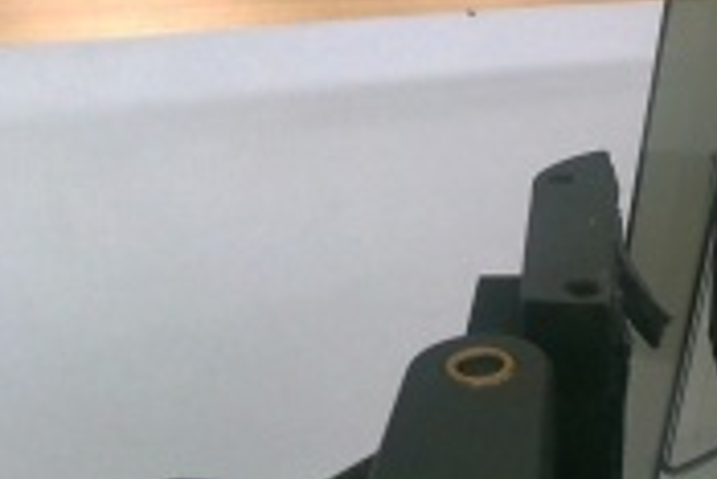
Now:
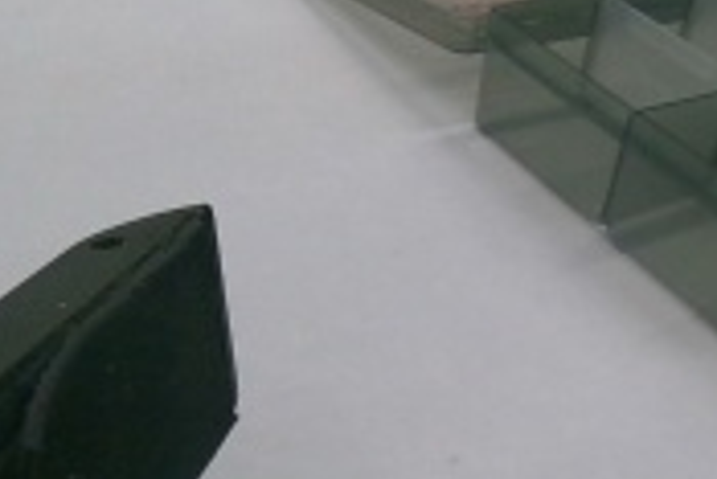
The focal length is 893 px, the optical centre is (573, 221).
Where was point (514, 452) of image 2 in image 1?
out of view
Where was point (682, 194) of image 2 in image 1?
out of view
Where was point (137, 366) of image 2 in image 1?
on the gripper
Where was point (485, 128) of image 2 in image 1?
out of view
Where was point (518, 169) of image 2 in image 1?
out of view
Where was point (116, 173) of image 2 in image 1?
out of view
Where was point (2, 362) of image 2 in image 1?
on the gripper
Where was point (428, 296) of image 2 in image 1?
out of view
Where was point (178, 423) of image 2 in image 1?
on the gripper
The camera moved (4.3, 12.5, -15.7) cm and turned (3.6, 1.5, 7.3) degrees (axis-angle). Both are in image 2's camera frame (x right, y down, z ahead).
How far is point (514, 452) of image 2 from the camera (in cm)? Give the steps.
In image 1: out of view, so can't triangulate
Depth ≈ 18.7 cm
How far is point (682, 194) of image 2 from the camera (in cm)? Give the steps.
In image 1: out of view, so can't triangulate
Depth ≈ 22.7 cm
